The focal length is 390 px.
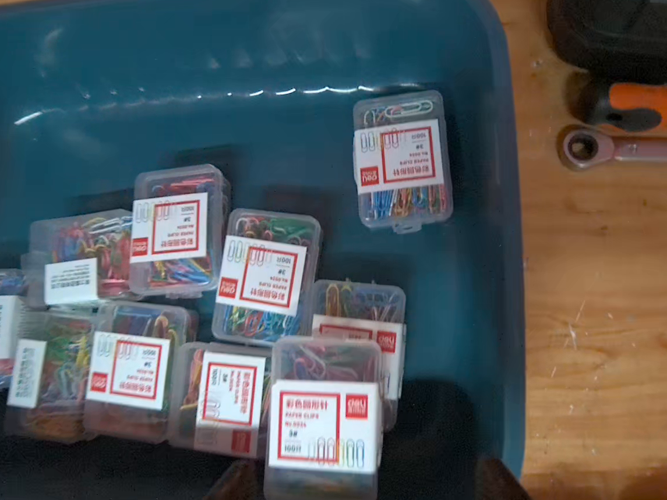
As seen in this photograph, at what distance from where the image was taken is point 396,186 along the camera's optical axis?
0.704 ft

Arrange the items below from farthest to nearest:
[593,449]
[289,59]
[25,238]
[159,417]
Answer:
[25,238], [289,59], [159,417], [593,449]

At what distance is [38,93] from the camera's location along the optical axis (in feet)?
0.950

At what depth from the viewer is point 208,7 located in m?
0.219

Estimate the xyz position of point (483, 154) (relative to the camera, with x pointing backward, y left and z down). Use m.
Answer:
(-0.171, -0.068, -0.040)

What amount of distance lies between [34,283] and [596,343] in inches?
13.13

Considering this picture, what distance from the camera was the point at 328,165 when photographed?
0.252 metres

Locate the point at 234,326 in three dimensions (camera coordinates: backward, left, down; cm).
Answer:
(-22.3, 5.4, 4.0)

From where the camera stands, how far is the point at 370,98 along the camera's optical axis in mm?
250

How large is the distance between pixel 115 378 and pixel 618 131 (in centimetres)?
31.6

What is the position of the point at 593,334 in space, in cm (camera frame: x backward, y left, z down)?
(-20.2, -14.3, 4.4)

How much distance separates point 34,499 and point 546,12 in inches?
14.74

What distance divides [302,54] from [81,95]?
16.2 centimetres

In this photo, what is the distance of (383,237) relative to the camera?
0.236m

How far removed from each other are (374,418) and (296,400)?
0.119ft

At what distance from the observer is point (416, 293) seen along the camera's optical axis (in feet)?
0.738

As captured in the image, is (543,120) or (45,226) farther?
(45,226)

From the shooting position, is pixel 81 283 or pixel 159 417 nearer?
pixel 159 417

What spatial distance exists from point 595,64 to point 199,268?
0.249 meters

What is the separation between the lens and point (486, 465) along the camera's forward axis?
84mm

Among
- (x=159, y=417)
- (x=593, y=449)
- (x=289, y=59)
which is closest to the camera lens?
(x=593, y=449)

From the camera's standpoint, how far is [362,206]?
0.723ft
